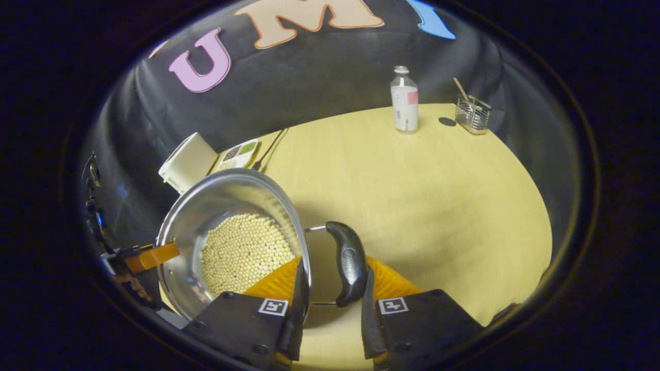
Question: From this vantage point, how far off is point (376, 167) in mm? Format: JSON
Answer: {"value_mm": 331}

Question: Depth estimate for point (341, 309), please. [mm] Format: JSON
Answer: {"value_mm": 178}

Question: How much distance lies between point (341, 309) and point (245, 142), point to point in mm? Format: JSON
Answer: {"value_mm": 632}

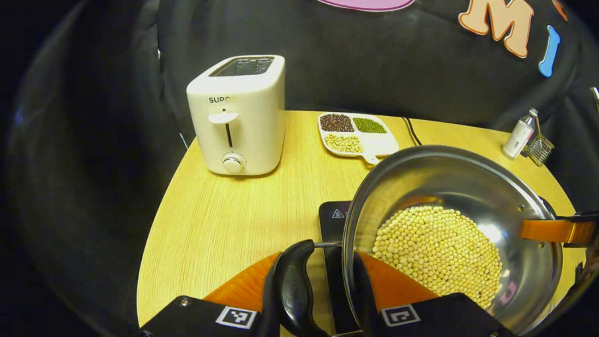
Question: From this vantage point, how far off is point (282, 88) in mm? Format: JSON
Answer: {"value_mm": 322}

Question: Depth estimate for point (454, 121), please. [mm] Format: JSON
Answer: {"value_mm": 503}

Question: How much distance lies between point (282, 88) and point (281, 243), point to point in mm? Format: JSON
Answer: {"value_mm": 265}

